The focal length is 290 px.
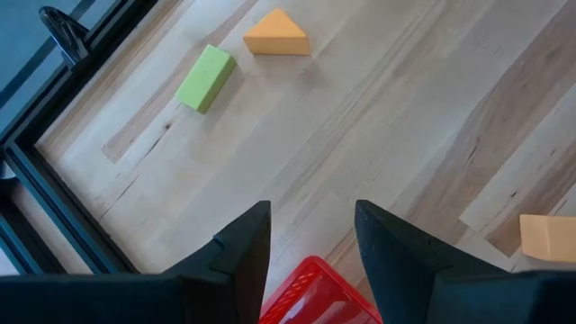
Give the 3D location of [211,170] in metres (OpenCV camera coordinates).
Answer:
(-0.073, 0.005, 0.274)

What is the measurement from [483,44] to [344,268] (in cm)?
22.3

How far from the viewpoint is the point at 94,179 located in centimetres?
29.7

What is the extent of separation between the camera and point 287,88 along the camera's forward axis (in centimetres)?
27.3

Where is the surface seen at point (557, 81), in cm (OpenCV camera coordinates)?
(21.4, -6.7, 23.0)

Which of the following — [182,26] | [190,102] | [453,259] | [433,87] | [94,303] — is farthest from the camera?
[182,26]

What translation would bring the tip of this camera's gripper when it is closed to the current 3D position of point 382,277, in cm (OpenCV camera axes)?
(1.6, 1.3, -2.6)

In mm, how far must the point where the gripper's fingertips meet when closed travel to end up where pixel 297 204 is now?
145

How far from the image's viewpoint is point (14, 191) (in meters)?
0.307

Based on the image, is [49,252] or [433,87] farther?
[49,252]

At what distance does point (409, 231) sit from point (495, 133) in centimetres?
20.9

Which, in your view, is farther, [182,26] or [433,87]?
[182,26]

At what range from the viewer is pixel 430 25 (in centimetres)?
25.7

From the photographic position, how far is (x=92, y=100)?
12.32 inches

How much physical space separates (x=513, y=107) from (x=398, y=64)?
0.098 metres

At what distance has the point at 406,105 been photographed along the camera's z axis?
250mm

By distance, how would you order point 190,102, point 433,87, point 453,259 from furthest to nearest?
point 190,102 → point 433,87 → point 453,259

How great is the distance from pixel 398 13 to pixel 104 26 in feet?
0.984

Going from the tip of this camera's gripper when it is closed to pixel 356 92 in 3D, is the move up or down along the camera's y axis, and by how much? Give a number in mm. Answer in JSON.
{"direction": "up", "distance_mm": 84}

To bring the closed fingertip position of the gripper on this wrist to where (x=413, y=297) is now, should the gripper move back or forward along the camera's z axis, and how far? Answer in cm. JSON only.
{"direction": "back", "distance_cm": 4.3}

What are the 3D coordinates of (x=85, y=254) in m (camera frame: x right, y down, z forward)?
(-0.190, 0.083, 0.267)

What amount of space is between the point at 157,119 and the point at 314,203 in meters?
0.180

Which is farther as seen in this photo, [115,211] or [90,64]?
[90,64]

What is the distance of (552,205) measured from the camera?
0.217 m

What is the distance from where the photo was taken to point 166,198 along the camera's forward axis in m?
0.278

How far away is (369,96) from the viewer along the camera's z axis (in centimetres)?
25.7

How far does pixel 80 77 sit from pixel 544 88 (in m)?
0.441
